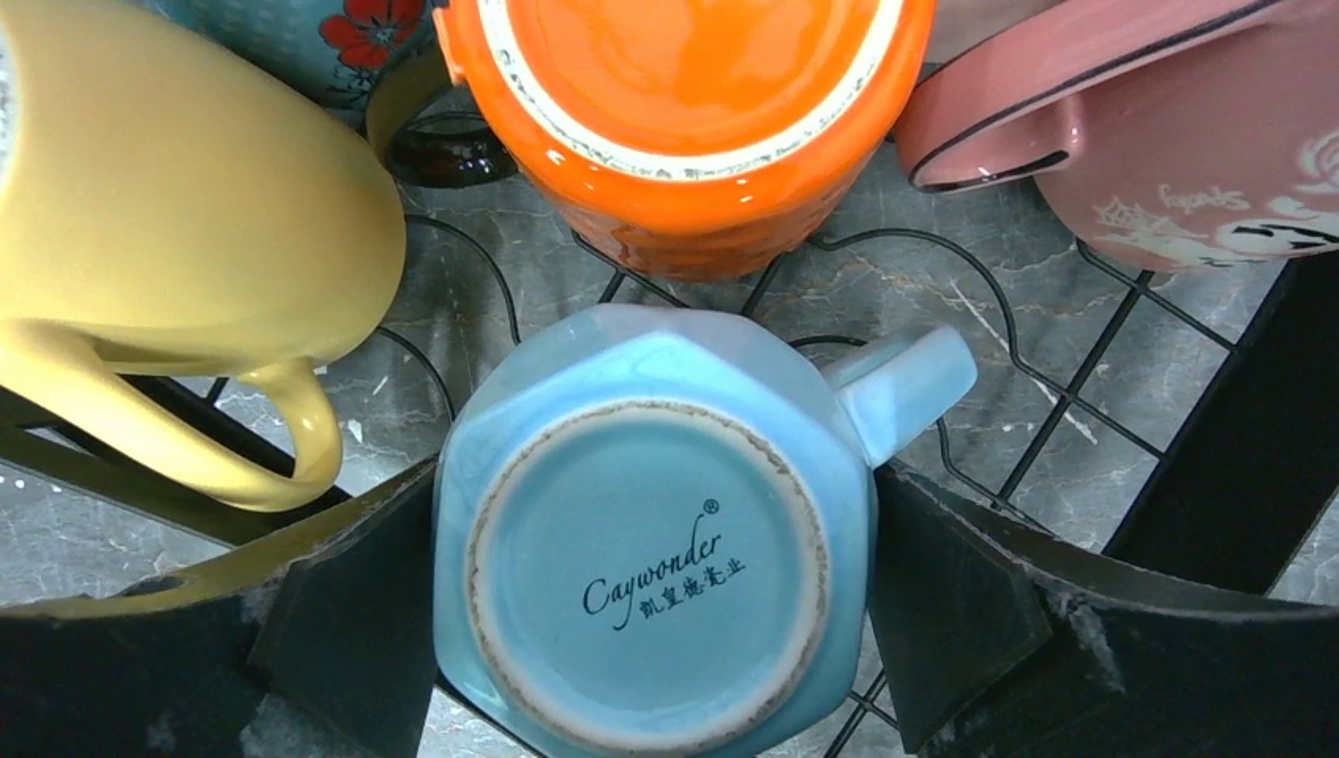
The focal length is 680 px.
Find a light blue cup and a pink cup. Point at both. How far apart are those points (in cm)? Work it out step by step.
Light blue cup: pixel (652, 521), depth ≈ 9.6 cm
Pink cup: pixel (1155, 103), depth ≈ 13.5 cm
Offset across the image ≈ 12.5 cm
Depth offset = 13.5 − 9.6 = 3.9 cm
Distance = √(offset across the image² + depth offset²) = √(12.5² + 3.9²) = 13.1 cm
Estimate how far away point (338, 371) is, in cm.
22.9
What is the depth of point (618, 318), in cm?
10.7
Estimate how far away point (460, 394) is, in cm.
22.6
